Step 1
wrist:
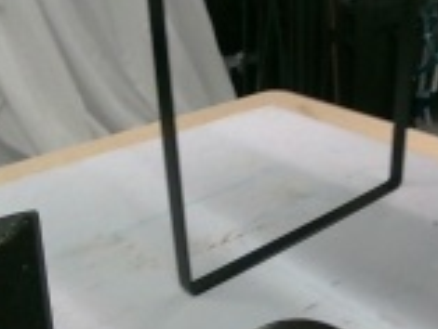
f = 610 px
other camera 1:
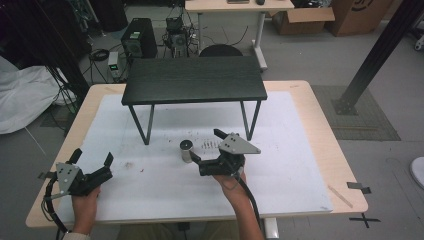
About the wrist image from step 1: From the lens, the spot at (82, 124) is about 73.2 inches away.
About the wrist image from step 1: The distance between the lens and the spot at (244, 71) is 85.9 inches.
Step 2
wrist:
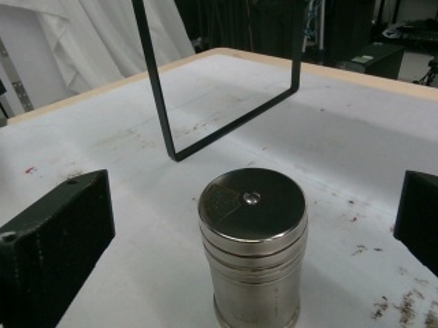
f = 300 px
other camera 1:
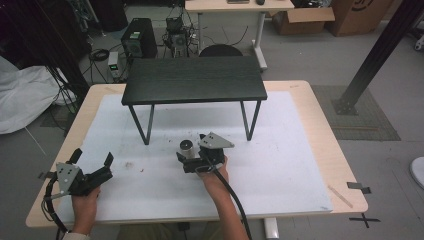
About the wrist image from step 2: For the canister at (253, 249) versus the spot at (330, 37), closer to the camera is the canister at (253, 249).
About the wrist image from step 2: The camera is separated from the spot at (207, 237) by 4.2 inches.
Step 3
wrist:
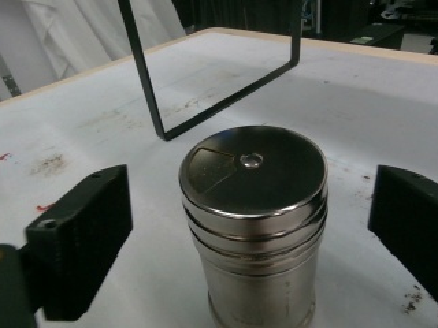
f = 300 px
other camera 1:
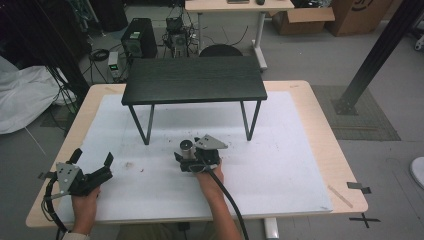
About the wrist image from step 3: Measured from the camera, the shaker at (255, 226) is 2.7 inches away.
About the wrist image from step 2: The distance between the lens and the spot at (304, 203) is 4.2 inches.
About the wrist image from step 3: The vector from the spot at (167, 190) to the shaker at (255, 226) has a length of 5.2 inches.
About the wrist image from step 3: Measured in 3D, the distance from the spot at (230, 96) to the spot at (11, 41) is 60.9 inches.
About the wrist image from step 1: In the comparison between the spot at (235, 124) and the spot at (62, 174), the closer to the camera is the spot at (62, 174).
